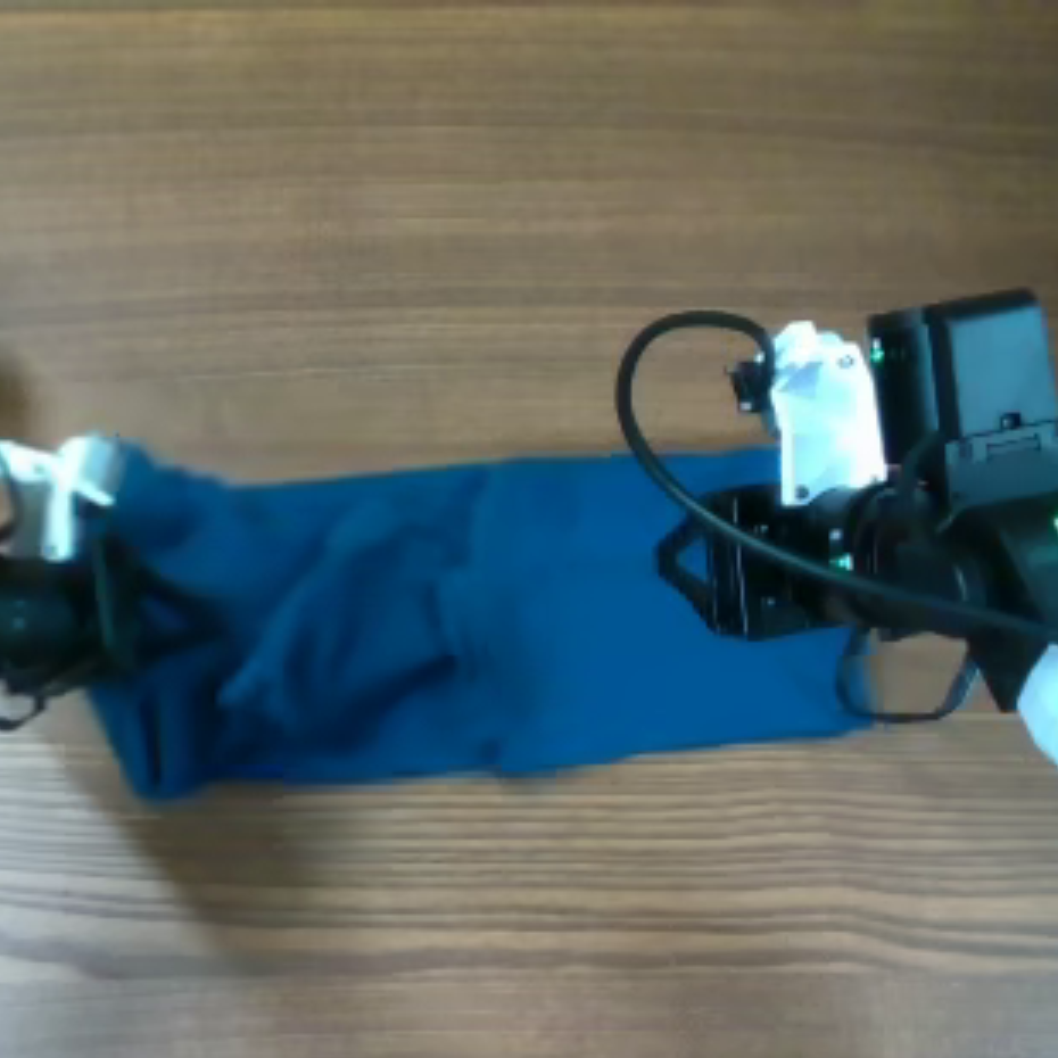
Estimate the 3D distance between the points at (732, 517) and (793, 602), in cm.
4.8
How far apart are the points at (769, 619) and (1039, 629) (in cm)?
17.7
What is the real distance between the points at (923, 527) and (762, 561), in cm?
8.1
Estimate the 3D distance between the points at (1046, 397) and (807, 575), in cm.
13.2
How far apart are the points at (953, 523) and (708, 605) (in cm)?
17.7
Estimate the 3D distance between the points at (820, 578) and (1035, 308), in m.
0.145
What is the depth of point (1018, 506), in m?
0.528
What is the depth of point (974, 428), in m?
0.566
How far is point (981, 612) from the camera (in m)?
0.526
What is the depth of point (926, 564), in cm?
55.2
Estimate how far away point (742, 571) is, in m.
0.670
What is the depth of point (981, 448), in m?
0.568
